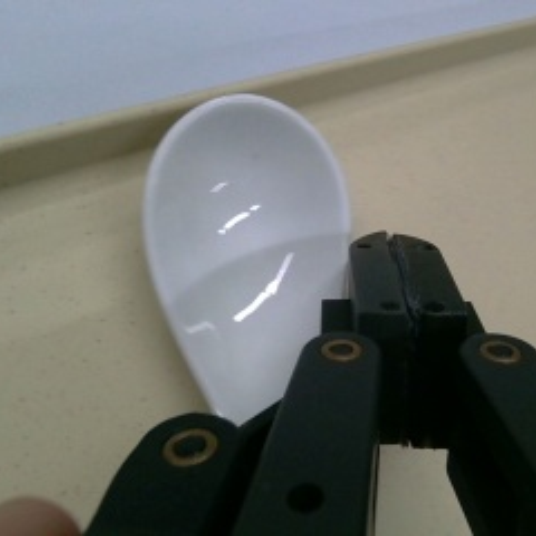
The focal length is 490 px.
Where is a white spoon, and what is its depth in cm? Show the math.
Pixel: (242, 240)
Edges: (157, 287), (349, 215)
Apparent size = √((349 − 157)² + (287 − 215)²) = 205 px
Physical size ≈ 4.4 cm
Distance from the camera = focal length × physical size / apparent size = 490 × 4.4 / 205 = 10.5 cm
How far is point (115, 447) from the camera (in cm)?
9.2
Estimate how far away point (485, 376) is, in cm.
6.6
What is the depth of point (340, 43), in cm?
15.3
